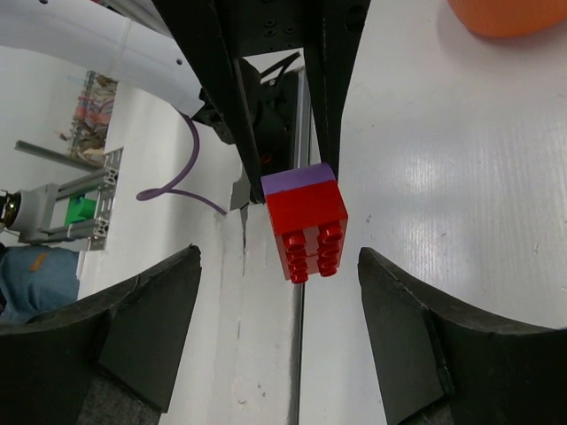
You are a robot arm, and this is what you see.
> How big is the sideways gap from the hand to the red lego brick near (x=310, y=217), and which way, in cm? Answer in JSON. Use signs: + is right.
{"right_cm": 1.3}
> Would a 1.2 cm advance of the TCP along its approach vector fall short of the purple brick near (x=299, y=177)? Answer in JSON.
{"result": true}
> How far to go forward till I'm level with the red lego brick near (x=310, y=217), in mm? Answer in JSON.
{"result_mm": 6}
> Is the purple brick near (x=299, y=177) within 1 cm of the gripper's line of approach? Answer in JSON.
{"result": false}
